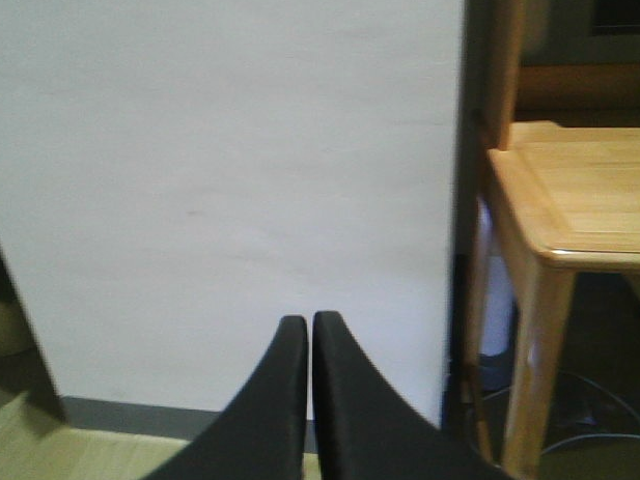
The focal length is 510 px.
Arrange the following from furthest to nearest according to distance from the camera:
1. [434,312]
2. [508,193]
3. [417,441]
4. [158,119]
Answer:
1. [434,312]
2. [158,119]
3. [508,193]
4. [417,441]

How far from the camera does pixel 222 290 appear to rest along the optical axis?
0.973 meters

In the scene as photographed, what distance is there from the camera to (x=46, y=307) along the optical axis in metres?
1.073

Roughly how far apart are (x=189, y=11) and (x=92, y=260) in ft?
1.672

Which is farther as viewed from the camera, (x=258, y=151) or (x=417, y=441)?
(x=258, y=151)

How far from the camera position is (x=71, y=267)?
3.296 ft

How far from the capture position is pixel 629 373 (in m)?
1.365

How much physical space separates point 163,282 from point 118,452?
1.826 feet

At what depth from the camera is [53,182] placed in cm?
90.9

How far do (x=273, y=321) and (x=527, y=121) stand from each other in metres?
0.585

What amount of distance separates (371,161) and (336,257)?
19.0cm

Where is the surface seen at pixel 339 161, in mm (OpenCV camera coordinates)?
(31, -126, 818)

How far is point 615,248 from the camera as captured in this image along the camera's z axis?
535 millimetres

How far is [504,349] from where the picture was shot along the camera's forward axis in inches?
49.29

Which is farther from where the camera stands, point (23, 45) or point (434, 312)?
point (434, 312)

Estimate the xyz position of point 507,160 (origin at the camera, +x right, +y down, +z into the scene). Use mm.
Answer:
(273, -117, 757)

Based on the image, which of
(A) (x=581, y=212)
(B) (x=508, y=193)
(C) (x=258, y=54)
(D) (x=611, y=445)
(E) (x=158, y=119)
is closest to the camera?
(A) (x=581, y=212)

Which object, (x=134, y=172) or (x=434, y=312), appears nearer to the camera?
(x=134, y=172)

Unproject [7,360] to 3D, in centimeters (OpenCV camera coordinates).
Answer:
(-95.6, 36.8, 158.1)

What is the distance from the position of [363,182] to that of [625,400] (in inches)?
37.51

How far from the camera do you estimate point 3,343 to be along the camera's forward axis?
1.526 m

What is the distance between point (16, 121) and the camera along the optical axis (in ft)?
2.827

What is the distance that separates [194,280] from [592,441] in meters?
0.966
